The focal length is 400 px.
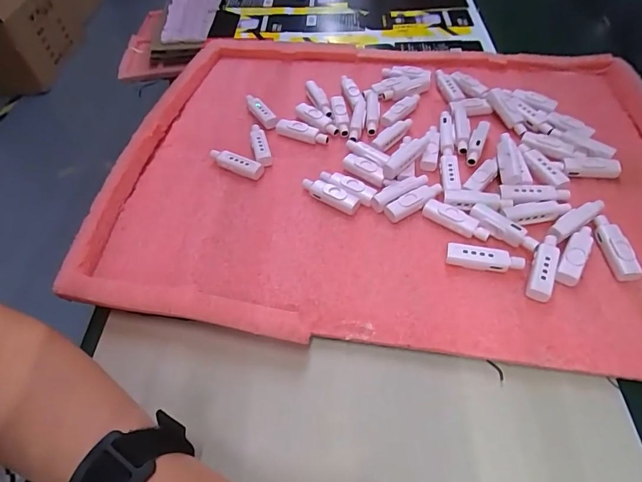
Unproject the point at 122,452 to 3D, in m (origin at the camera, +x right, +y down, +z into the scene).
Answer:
(-0.104, 0.111, 0.207)

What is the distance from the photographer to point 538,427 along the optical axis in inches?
9.91

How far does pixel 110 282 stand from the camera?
30.2 centimetres

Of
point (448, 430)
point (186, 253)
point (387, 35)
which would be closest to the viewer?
point (448, 430)

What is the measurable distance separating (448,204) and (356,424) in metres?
0.19

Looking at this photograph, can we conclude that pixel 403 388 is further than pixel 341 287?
No

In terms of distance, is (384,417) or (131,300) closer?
(384,417)

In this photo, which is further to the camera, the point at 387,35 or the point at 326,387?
the point at 387,35

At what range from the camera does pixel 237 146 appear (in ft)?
1.32

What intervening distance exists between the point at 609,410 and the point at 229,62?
0.51 metres

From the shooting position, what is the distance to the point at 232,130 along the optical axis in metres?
0.42

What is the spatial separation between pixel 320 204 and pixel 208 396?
0.18 metres

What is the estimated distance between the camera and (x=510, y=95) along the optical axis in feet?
1.37

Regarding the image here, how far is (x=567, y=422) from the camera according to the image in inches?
9.89

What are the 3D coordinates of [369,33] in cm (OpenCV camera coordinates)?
(7.1, -30.6, 58.3)

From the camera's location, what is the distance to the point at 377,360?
28.4 centimetres

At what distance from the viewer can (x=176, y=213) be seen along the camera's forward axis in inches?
14.04

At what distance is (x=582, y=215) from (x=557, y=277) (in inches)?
2.50

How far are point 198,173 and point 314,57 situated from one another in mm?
226

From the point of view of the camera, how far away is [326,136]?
0.40 meters

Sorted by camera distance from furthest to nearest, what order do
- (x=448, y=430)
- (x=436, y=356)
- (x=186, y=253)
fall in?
(x=186, y=253) → (x=436, y=356) → (x=448, y=430)

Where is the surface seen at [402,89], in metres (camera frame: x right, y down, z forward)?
(0.090, -0.168, 0.439)

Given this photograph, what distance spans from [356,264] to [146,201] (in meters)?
0.20
